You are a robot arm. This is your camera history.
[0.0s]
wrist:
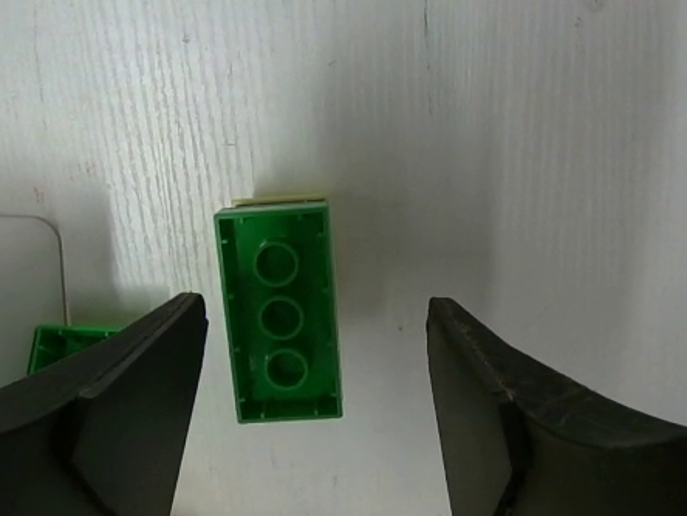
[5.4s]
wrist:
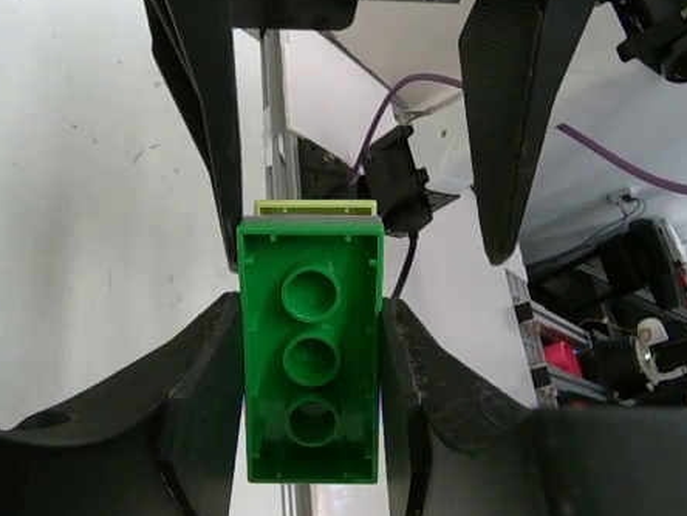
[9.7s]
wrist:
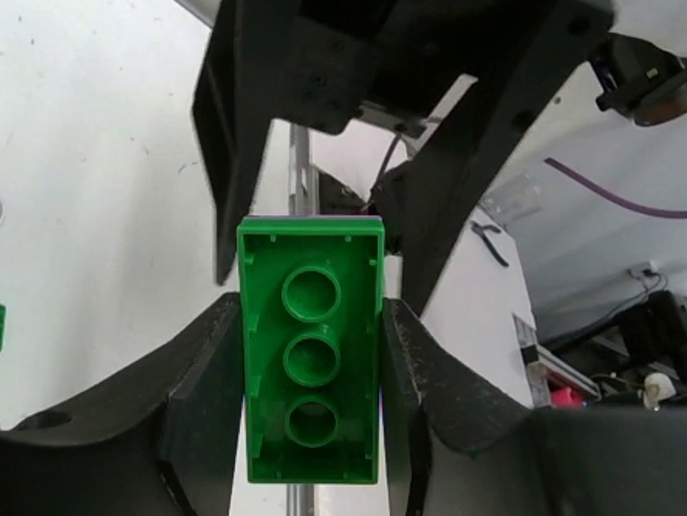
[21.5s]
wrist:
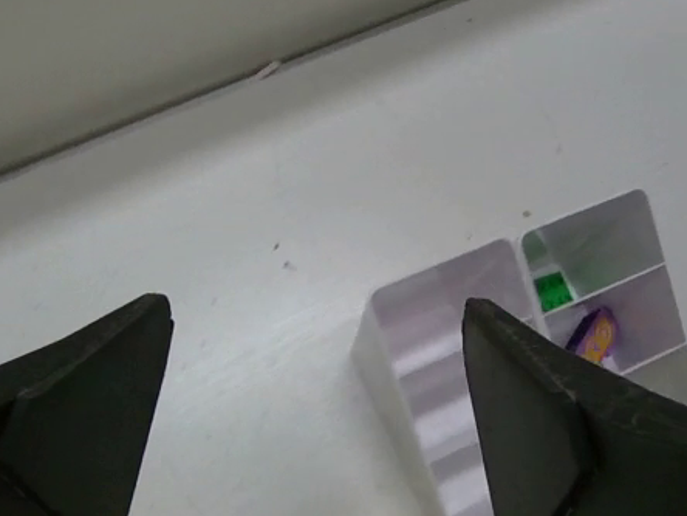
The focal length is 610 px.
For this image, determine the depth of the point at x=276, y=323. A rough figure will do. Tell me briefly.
Depth: 47 cm.

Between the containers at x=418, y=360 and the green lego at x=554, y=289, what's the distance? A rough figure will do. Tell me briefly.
I get 12 cm.

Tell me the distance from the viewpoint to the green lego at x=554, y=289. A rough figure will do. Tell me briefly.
That's 49 cm.

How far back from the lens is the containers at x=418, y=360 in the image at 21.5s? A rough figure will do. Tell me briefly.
Roughly 46 cm.

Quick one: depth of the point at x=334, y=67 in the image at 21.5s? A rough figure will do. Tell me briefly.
It's about 55 cm away.

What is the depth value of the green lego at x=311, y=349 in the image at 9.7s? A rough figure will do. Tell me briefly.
Somewhere near 14 cm.

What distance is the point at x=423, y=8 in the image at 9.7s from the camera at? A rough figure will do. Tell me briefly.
It's roughly 19 cm from the lens.

